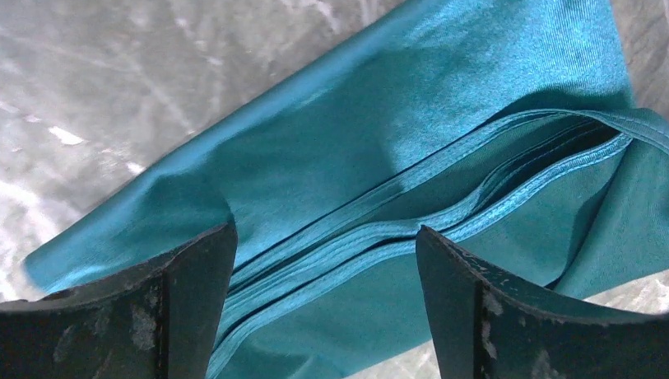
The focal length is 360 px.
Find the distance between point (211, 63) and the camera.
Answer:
0.134 m
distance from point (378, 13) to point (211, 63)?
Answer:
0.066 m
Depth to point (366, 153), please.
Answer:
0.152 m
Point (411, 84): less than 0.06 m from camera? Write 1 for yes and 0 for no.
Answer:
0
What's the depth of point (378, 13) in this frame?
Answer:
0.132 m
